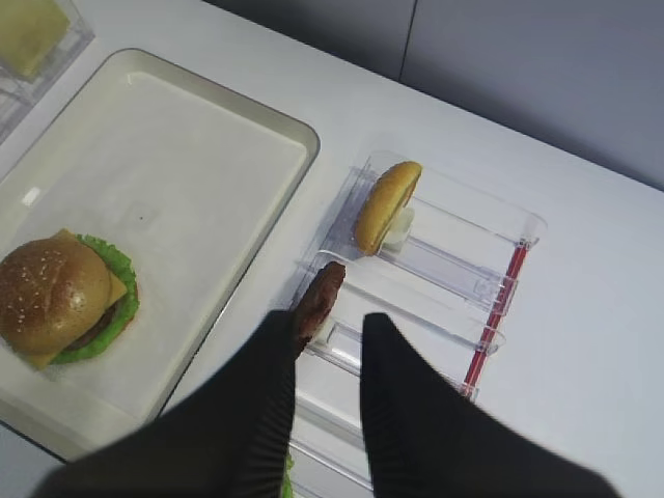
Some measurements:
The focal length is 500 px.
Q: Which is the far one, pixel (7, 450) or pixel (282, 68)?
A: That's pixel (282, 68).
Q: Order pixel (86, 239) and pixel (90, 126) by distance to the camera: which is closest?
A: Pixel (86, 239) is in front.
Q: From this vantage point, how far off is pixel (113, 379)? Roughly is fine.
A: 44 cm from the camera.
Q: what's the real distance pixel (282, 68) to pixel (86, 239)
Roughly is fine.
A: Approximately 28 cm.
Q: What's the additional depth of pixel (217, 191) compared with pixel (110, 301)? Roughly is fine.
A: by 9 cm
